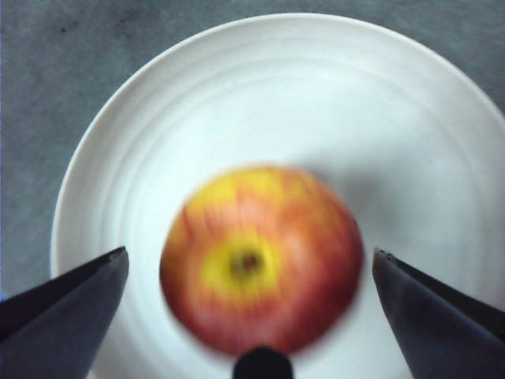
The arm's lateral step to align the jaws with the white plate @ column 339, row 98 is 4 cm to the right.
The approach-axis offset between the TCP and the white plate is 6 cm.
From the wrist cam's viewpoint, getting the tool on the white plate means going up.
The Euclidean distance from the gripper fingertips to the apple is 3 cm.
